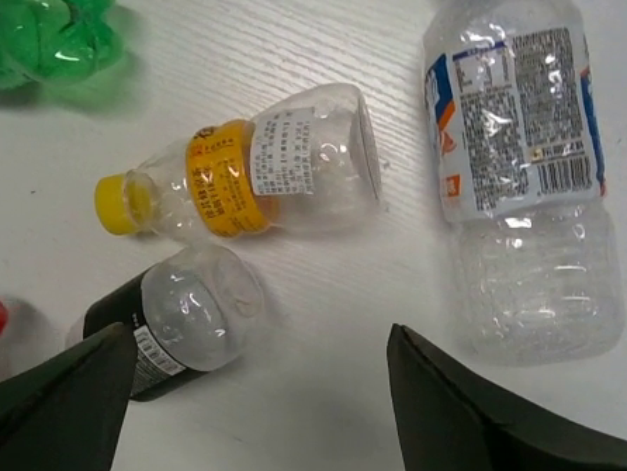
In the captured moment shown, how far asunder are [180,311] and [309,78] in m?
0.144

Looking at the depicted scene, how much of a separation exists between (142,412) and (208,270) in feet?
0.394

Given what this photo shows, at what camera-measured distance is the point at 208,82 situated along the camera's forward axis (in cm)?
31.0

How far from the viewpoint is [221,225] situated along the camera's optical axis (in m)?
0.267

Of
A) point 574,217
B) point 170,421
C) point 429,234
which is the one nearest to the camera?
point 574,217

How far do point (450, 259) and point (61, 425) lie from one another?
23.7 cm

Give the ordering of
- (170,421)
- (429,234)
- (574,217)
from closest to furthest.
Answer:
(574,217), (429,234), (170,421)

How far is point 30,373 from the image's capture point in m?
0.100

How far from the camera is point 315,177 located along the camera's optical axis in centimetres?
24.2

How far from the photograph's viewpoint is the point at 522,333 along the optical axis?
0.241m

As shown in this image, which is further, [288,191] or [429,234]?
[429,234]

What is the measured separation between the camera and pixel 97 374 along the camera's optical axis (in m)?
0.116

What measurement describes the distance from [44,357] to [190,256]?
0.130 metres

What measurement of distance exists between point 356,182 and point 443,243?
0.250 ft

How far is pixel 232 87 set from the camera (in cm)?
30.9

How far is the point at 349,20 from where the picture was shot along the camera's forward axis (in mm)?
300

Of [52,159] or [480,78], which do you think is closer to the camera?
[480,78]

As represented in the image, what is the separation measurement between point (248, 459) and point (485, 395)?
0.255 meters

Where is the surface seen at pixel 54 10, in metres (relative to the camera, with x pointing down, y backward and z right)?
(-0.103, -0.253, -0.119)

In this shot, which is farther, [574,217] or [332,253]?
[332,253]

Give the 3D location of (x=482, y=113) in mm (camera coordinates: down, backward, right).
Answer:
(-50, -234, 69)

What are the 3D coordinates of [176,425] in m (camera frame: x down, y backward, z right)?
(0.114, -0.321, -0.083)

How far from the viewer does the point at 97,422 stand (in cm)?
11.6
